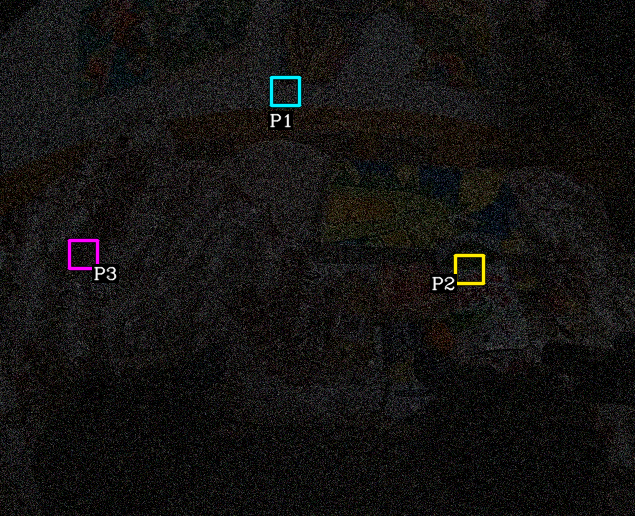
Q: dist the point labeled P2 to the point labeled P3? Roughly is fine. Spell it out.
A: four hundred eighteen millimetres
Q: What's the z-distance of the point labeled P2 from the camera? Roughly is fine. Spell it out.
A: two hundred ninety-eight millimetres
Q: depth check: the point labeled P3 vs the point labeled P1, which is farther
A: the point labeled P1
